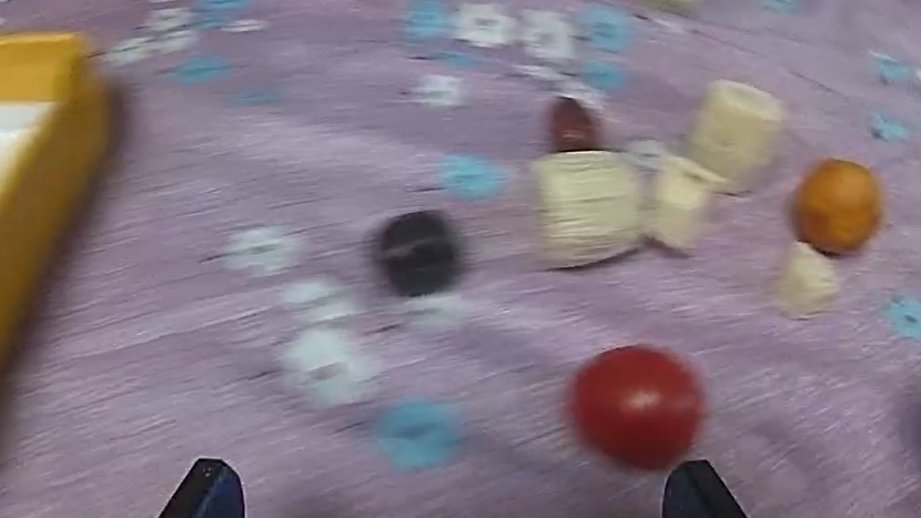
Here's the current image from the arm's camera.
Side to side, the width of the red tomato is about 3.2 centimetres.
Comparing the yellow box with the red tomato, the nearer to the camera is the red tomato.
